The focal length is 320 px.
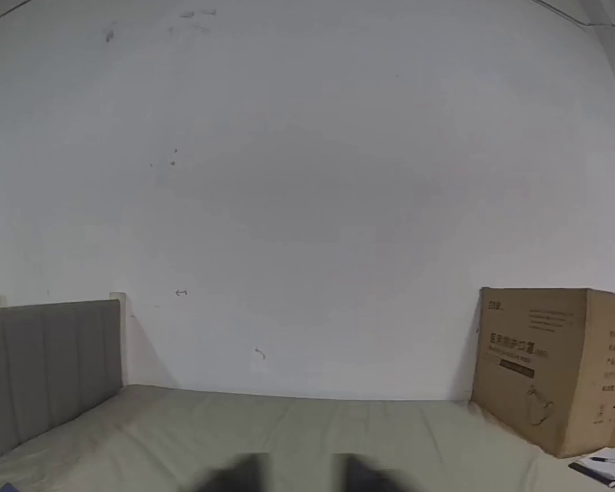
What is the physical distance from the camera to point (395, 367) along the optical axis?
3.967ft

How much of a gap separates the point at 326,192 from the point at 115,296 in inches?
38.10

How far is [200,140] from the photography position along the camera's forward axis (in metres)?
1.32

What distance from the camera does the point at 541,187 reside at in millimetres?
1333

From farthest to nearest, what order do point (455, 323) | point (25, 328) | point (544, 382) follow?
point (455, 323) → point (544, 382) → point (25, 328)

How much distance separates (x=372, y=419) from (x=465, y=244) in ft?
2.70

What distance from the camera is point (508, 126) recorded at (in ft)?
4.51

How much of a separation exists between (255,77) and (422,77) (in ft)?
2.51

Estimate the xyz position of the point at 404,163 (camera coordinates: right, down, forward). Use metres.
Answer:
(0.404, -0.361, 1.333)

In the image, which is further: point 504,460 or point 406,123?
point 406,123

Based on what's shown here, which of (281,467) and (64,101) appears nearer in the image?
(281,467)

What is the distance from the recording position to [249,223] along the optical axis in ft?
4.19

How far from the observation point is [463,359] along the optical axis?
1.22m

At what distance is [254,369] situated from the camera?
1.19 meters

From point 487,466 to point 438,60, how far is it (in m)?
1.72

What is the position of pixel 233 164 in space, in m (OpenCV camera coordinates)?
(-0.302, -0.346, 1.312)

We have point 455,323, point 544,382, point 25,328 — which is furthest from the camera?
point 455,323

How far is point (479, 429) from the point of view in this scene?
851mm

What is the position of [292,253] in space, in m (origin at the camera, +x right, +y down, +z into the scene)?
(-0.059, 0.027, 1.266)

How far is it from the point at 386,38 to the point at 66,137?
1651 mm

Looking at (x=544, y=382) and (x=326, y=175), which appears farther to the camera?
(x=326, y=175)

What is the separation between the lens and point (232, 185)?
1298 mm

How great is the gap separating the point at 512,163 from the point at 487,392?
1054mm
